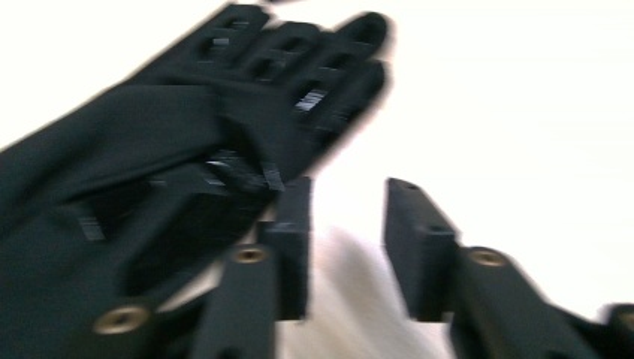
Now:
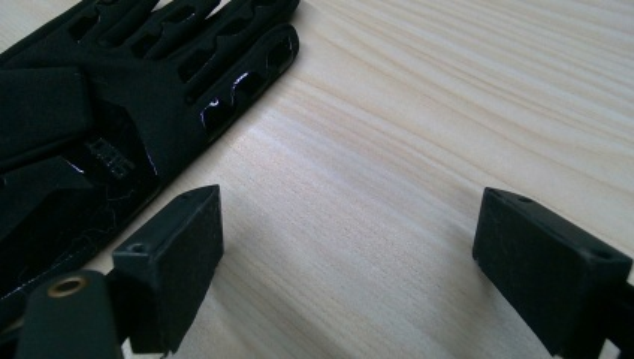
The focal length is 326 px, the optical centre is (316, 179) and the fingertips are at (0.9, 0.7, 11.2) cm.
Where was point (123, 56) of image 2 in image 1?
[243, 79]
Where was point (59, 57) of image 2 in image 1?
[188, 75]
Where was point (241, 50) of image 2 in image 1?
[343, 84]
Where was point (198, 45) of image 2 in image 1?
[305, 75]
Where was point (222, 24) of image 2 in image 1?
[324, 56]
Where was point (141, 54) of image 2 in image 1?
[257, 79]
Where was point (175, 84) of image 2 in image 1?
[286, 108]
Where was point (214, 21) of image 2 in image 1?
[317, 52]
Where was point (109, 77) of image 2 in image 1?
[232, 96]
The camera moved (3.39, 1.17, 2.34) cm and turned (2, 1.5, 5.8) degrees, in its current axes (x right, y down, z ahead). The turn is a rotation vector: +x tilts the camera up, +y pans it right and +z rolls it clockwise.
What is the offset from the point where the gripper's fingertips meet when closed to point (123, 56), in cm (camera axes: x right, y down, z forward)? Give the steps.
In image 1: (243, 79)
Lens distortion: small
Without the rotation = (243, 79) rotated by (-2, -1.5, -5.8) degrees = (226, 99)
Parallax in x = 226 - 123 = 103 px
Pixels from centre = 226 - 316 = -90 px
Depth = (focal length × move right - pixels from centre × move ahead) / parallax = (326 × 3.39 - (-90) × 2.34) / 103 = (1105.14 - (-210.6)) / 103 = 1315.74 / 103 = 12.8 cm
Right of the camera = (x - centre x) × depth / focal length = (123 - 316) × 12.8 / 326 = -7.6 cm
Down from the camera = (y - centre y) × depth / focal length = (56 - 179) × 12.8 / 326 = -4.8 cm
From the fingertips = (right, down, depth) - fingertips = (-7.6, -4.8, 12.8) - (0.9, 0.7, 11.2) = (-8.5, -5.5, 1.6) cm
Between the fingers? no
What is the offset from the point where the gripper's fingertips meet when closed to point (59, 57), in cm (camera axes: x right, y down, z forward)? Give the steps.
In image 1: (188, 75)
Lens distortion: small
Without the rotation = (188, 75) rotated by (-2, -1.5, -5.8) degrees = (170, 100)
Parallax in x = 170 - 59 = 111 px
Pixels from centre = 170 - 316 = -146 px
Depth = (focal length × move right - pixels from centre × move ahead) / parallax = (326 × 3.39 - (-146) × 2.34) / 111 = (1105.14 - (-341.64)) / 111 = 1446.78 / 111 = 13.0 cm
Right of the camera ≈ -10.4 cm
Down from the camera ≈ -4.9 cm
From the fingertips = (right, down, depth) - fingertips = (-10.4, -4.9, 13.0) - (0.9, 0.7, 11.2) = (-11.3, -5.6, 1.8) cm
Between the fingers? no
